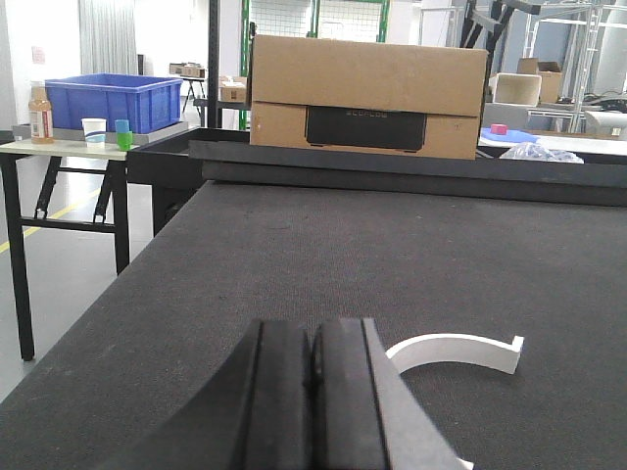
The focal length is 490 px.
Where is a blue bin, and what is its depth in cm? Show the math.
Position in the image: (105, 104)
Edges: (48, 99), (179, 107)
Span in pixels = sqrt((179 - 48)^2 + (107 - 99)^2) = 131 px
Real span: about 42.1 cm
Distance = focal length * real span / span in pixels = 490 * 42.1 / 131 = 157.5 cm
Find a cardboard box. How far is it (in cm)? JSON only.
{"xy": [367, 96], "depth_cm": 93.1}
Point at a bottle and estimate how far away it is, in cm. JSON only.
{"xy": [39, 114], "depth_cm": 135.2}
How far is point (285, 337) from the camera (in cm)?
10.2
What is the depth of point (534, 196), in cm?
95.2
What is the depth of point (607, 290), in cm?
57.3
